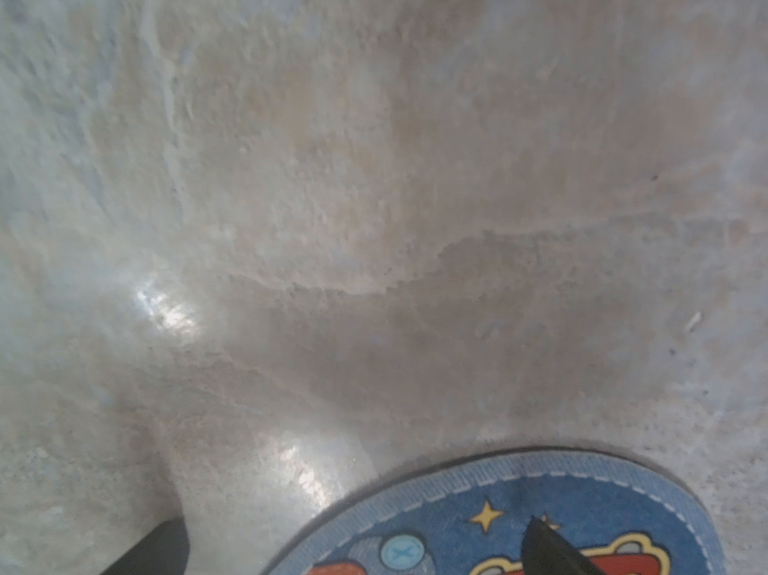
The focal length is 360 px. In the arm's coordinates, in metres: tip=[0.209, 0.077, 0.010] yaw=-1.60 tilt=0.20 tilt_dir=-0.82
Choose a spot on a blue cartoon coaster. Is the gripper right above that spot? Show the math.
Blue cartoon coaster: pixel (409, 564)
Where the gripper would land: (358, 511)
Offset right in the picture ≈ 0.016 m
Offset up in the picture ≈ -0.019 m
Picture right, in the arm's axes = (cos(yaw), sin(yaw)) = (cos(-1.60), sin(-1.60)) = (-0.029, -1.000)
Picture up, in the arm's axes = (-sin(yaw), cos(yaw)) = (1.000, -0.029)
Move = offset right · picture right + offset up · picture up = 0.016 · (-0.029, -1.000) + (-0.019) · (1.000, -0.029) = (-0.019, -0.015) m
Goal = tip + move = (0.209, 0.077) + (-0.019, -0.015) = (0.190, 0.062) m
Length of the move = √((-0.019)² + (-0.015)²) = 0.024 m
Lined up (within 0.02 m)? 0.024 ≥ 0.02, so no
